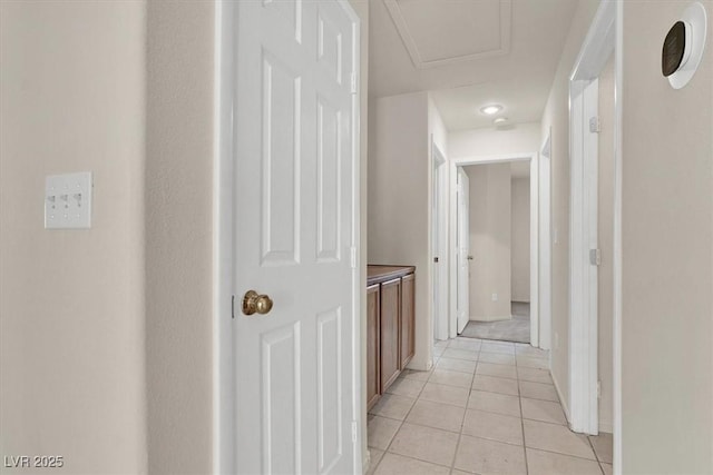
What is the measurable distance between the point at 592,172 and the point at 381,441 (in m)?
1.98

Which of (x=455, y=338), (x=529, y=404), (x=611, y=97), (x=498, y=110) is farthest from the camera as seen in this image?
(x=455, y=338)

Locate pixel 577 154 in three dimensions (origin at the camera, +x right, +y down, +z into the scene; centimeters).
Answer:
(133, -50, 221)

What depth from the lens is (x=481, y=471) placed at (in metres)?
1.80

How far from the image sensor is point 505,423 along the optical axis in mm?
2295

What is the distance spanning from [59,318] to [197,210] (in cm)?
35

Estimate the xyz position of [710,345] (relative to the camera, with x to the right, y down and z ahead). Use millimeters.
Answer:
(762, 233, 793)

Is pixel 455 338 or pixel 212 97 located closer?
pixel 212 97

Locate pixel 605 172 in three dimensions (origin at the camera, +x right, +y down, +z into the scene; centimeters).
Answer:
(146, -38, 215)

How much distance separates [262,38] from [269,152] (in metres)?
0.31

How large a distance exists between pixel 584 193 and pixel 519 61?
1.20 metres

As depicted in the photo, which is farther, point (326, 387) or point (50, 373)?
point (326, 387)

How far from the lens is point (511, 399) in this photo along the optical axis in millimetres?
2639

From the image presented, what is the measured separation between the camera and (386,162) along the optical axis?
3410 mm

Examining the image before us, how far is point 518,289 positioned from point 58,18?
7510mm

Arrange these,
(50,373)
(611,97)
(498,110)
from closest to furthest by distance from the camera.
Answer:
(50,373) < (611,97) < (498,110)

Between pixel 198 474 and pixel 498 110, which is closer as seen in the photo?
pixel 198 474

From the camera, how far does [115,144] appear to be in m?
0.69

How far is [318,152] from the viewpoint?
4.44 ft

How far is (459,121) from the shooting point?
404 cm

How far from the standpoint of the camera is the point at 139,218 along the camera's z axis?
2.21 ft

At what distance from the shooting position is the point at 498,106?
357 cm

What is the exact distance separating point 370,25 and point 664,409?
7.62 ft
